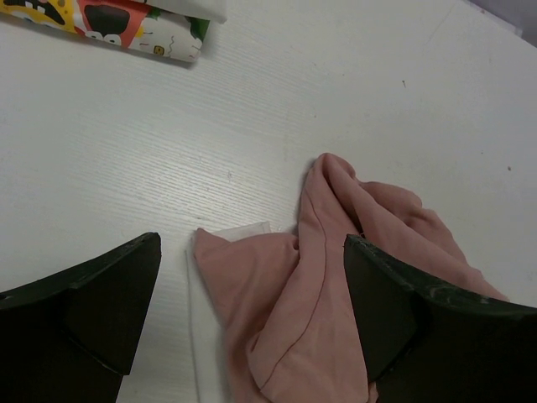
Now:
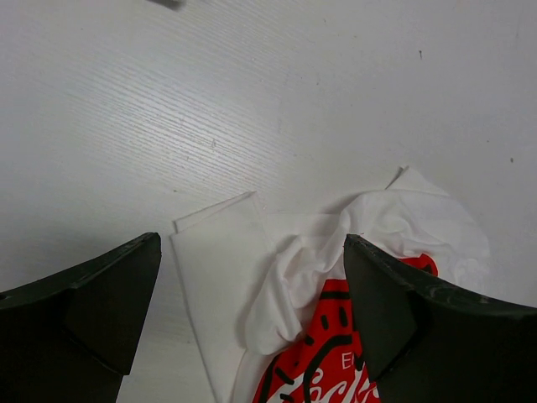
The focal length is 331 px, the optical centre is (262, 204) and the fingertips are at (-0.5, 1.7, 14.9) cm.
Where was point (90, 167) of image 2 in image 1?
[125, 202]
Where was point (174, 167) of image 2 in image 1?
[197, 197]
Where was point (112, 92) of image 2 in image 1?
[140, 138]
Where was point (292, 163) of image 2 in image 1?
[300, 186]
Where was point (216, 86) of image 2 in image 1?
[228, 126]
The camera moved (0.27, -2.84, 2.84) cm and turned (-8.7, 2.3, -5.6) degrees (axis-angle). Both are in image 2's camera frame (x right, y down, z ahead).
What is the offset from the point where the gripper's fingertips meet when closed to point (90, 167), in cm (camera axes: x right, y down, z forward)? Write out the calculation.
In image 1: (125, 202)
Lens distortion: small
Corrected for the turn = (125, 202) rotated by (8.7, -2.3, 5.6) degrees = (110, 136)
Shift in y = 136 - 167 = -31 px
Pixels from centre = 136 - 204 = -68 px
Depth = (focal length * move down - pixels from centre * move ahead) / shift = (331 * (-2.84) - (-68) * 2.84) / (-31) = (-940.04 - (-193.12)) / (-31) = -746.92 / (-31) = 24.1 cm
Right of the camera ≈ -12.7 cm
Down from the camera ≈ -2.7 cm
Offset = (right, down, depth) - fingertips = (-12.7, -2.7, 24.1) - (-0.5, 1.7, 14.9) = (-12.2, -4.4, 9.2) cm
Would closing now pinch that exact spot? no
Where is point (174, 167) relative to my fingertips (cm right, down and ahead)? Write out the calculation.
In image 1: (197, 197)
Lens distortion: small
Corrected for the turn = (197, 197) rotated by (8.7, -2.3, 5.6) degrees = (185, 139)
Shift in y = 139 - 167 = -28 px
Pixels from centre = 139 - 204 = -65 px
Depth = (focal length * move down - pixels from centre * move ahead) / shift = (331 * (-2.84) - (-65) * 2.84) / (-28) = (-940.04 - (-184.6)) / (-28) = -755.44 / (-28) = 27.0 cm
Right of the camera = (x - centre x) * depth / focal length = (174 - 262) * 27.0 / 331 = -7.2 cm
Down from the camera = (y - centre y) * depth / focal length = (167 - 204) * 27.0 / 331 = -3.0 cm
Offset = (right, down, depth) - fingertips = (-7.2, -3.0, 27.0) - (-0.5, 1.7, 14.9) = (-6.7, -4.7, 12.1) cm
Would closing now pinch that exact spot? no
